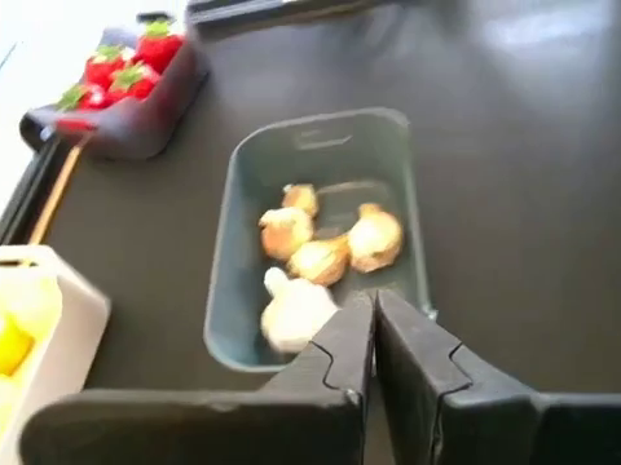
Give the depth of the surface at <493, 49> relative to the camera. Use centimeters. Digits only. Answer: 44.9
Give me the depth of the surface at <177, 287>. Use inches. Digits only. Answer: 15.5
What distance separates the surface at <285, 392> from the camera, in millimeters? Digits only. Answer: 56
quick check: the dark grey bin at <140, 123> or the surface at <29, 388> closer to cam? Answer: surface at <29, 388>
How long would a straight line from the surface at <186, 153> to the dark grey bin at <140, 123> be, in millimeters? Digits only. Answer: 57
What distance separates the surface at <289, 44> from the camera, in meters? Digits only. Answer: 0.551
